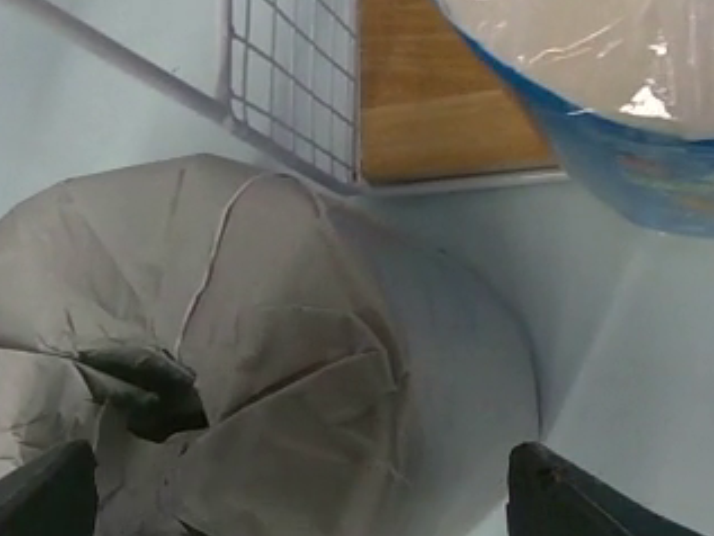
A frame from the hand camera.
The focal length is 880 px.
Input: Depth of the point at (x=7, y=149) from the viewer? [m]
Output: Relative to the camera, the point at (x=7, y=149) sits at a depth of 0.322m.
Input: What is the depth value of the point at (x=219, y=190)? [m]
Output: Seen from the camera, the point at (x=219, y=190) lies at a depth of 0.159m.
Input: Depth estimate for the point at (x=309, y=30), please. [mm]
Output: In camera coordinates, the point at (x=309, y=30) has a depth of 262mm.
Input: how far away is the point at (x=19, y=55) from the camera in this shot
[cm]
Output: The estimated depth of the point at (x=19, y=55) from the camera is 32.4cm.
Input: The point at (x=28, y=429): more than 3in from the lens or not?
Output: Yes.
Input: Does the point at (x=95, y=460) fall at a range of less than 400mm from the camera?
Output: Yes.
